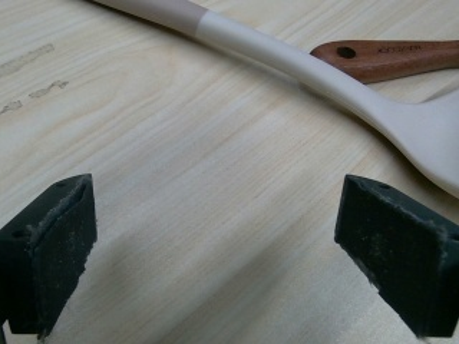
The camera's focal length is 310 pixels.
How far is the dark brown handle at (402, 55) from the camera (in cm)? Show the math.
Actual size ≈ 1.7 cm
Endpoints: (402, 42), (403, 75)
Size in the image = √((403 − 402)² + (75 − 42)²) = 33 px
Depth = focal length × actual size ÷ size in the image = 310 × 1.7 ÷ 33 = 16.0 cm
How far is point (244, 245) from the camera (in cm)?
12.1
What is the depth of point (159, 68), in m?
0.159
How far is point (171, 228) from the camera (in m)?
0.122
